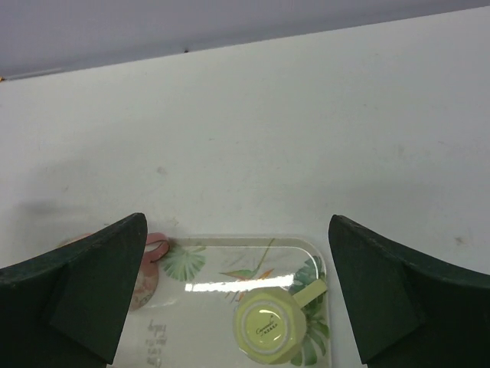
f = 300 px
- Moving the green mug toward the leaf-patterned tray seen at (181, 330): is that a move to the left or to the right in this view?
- left
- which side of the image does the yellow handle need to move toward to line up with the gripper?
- left
